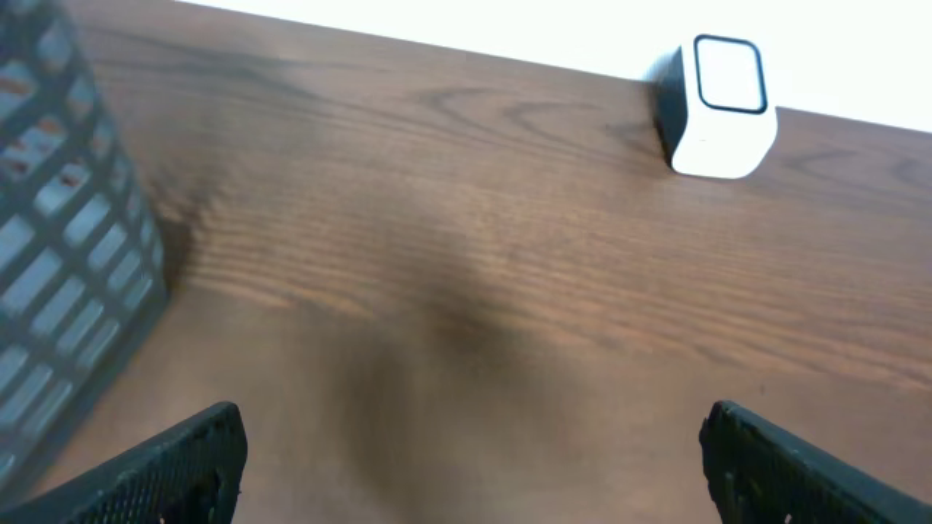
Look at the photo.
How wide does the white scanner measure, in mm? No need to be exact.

114 mm

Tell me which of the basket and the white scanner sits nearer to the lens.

The basket

